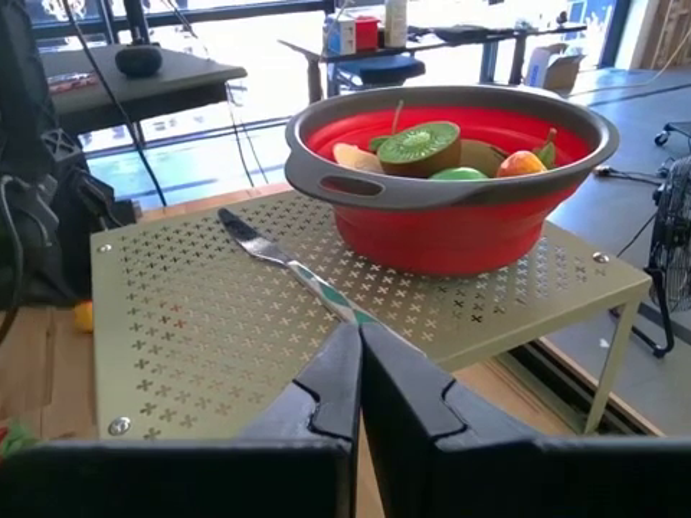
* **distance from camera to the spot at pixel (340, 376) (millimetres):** 76
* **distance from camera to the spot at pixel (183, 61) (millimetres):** 946
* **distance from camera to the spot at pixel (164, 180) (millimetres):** 2935
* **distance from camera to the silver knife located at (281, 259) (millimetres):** 310
